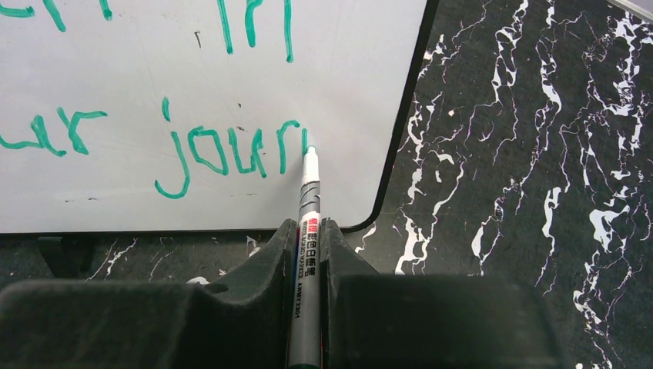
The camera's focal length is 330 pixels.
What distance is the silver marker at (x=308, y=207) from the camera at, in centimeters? 15 cm.
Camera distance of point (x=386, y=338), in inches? 1 in.
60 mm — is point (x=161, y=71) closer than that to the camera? Nope.
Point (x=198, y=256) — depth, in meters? 0.24 m.
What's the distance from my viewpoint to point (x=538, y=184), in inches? 12 in.
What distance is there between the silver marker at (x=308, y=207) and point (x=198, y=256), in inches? 5 in.
